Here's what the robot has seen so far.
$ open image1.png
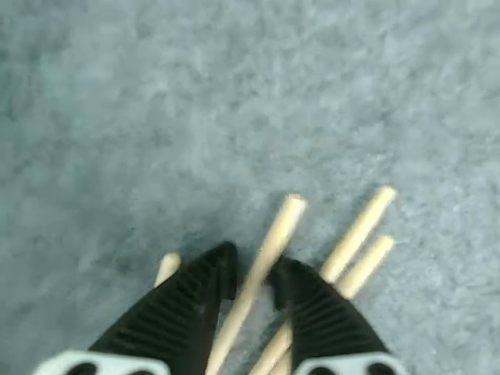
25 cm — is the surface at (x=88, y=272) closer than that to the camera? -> Yes
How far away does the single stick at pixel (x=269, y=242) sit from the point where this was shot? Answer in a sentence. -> The single stick at pixel (x=269, y=242) is at a depth of 11 cm.
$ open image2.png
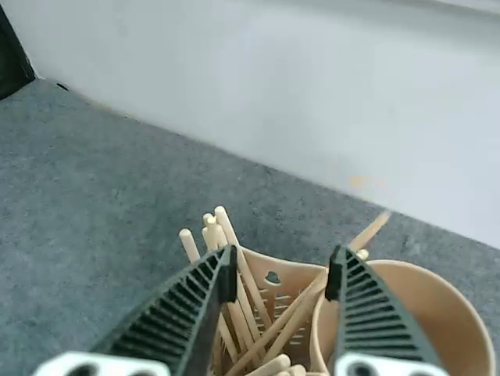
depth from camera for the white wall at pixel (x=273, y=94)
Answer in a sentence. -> The distance between the lens and the white wall at pixel (x=273, y=94) is 39 cm.
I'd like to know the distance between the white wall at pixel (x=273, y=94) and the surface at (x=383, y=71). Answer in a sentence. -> The direct distance between the white wall at pixel (x=273, y=94) and the surface at (x=383, y=71) works out to 12 cm.
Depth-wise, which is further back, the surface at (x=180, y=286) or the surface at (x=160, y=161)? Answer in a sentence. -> Between the surface at (x=160, y=161) and the surface at (x=180, y=286), the one that lies farther from the camera is the surface at (x=160, y=161).
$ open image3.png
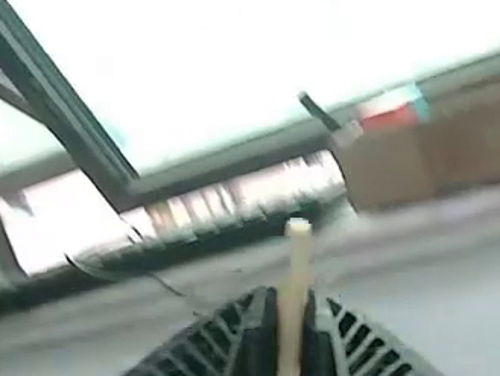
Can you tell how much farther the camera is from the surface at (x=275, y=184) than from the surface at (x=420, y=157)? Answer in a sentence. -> Compared with the surface at (x=420, y=157), the surface at (x=275, y=184) is farther from the lens by 47 cm.
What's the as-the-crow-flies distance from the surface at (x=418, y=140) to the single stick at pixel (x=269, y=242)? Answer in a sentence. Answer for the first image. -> The real-world distance between the surface at (x=418, y=140) and the single stick at pixel (x=269, y=242) is approximately 5 cm.
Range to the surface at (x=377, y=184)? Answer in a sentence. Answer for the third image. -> In camera coordinates, the surface at (x=377, y=184) has a depth of 44 cm.
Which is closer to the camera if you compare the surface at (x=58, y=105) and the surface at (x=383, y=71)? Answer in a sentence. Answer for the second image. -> Out of the surface at (x=58, y=105) and the surface at (x=383, y=71), closest to the camera is the surface at (x=383, y=71).
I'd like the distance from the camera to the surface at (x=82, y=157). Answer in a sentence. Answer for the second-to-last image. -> Seen from the camera, the surface at (x=82, y=157) lies at a depth of 49 cm.
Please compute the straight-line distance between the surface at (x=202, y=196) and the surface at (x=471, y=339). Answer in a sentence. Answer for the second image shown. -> A straight line from the surface at (x=202, y=196) to the surface at (x=471, y=339) would be 33 cm long.
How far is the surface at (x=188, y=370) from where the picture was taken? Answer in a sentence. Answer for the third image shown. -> From the look of it, the surface at (x=188, y=370) is 11 cm from the camera.
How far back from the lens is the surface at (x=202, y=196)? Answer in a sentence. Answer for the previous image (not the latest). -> The distance from the camera to the surface at (x=202, y=196) is 44 cm.
